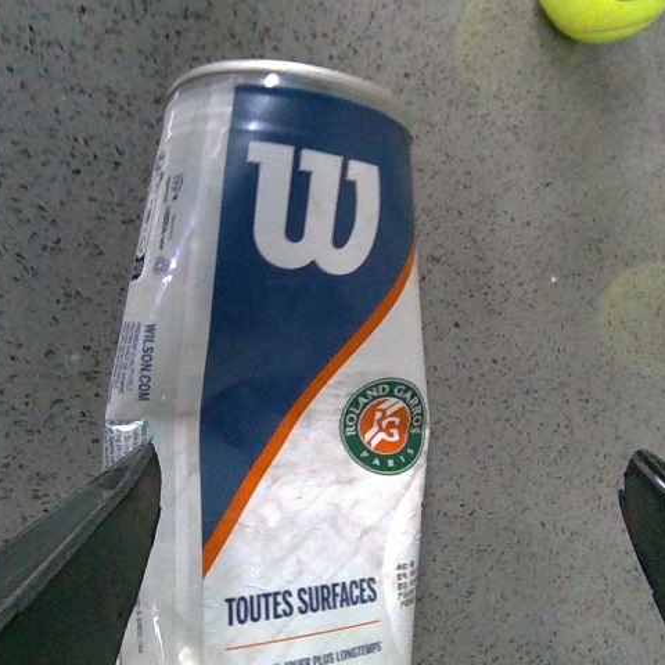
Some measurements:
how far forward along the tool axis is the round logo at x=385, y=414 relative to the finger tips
That'd be 4.2 cm.
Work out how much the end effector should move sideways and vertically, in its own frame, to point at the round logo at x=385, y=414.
Move 0.5 cm right and 2.2 cm down.
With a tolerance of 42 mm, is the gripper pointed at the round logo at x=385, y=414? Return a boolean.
true
